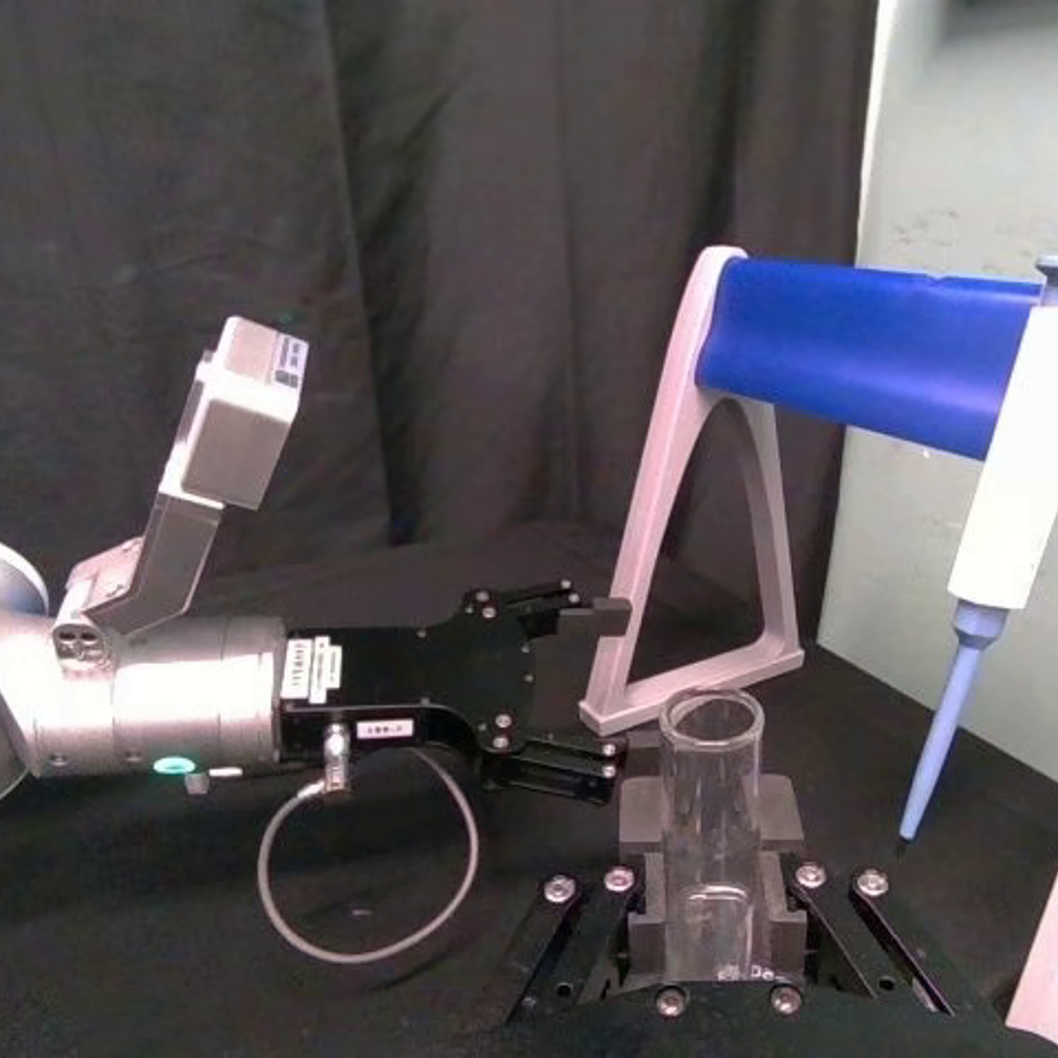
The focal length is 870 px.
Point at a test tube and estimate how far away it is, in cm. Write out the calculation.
Pixel: (713, 728)
Opposite edges: (665, 835), (760, 834)
Span in the image = sqrt((760 - 665)^2 + (835 - 834)^2) = 95 px
Real span ≈ 1.5 cm
Depth = focal length * real span / span in the image = 870 * 1.5 / 95 = 13.7 cm
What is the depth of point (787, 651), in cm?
60.9
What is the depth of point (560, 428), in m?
0.852
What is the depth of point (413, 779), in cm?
47.6
